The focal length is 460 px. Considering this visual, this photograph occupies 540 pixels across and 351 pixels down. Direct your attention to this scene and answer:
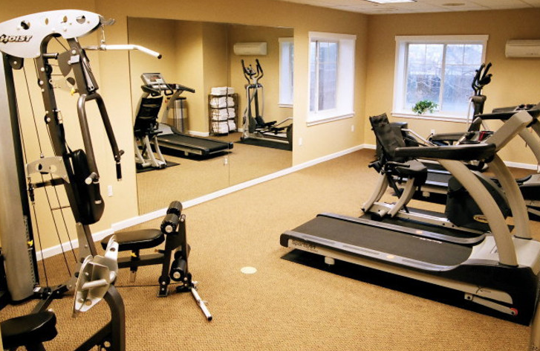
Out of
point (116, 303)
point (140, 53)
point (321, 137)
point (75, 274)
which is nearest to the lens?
point (116, 303)

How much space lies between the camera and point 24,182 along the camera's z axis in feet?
10.8

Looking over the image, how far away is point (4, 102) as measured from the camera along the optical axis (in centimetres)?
313

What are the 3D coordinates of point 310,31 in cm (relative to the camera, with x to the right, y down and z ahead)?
(62, -217, 699)

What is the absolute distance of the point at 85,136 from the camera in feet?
8.48

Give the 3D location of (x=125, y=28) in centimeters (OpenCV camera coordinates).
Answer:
(-140, -142, 447)

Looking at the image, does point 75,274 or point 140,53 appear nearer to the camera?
point 75,274

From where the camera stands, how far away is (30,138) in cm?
383

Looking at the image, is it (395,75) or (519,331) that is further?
(395,75)

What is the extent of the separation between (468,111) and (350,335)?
225 inches

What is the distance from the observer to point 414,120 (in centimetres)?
845

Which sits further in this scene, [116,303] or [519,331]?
[519,331]

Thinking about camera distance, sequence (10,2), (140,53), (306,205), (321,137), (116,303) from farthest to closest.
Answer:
1. (321,137)
2. (306,205)
3. (140,53)
4. (10,2)
5. (116,303)

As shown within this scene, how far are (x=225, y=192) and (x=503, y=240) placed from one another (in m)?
3.55

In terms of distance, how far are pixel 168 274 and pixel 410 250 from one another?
6.31 ft

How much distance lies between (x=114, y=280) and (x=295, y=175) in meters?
5.02

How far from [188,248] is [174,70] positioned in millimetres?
2407

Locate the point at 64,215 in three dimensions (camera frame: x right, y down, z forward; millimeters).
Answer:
(-1866, 362, 4207)

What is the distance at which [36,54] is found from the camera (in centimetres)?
288

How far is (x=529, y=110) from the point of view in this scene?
4.52 meters

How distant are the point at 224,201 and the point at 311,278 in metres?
2.23

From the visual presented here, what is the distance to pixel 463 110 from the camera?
320 inches

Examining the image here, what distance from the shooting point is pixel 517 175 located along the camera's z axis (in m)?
6.98
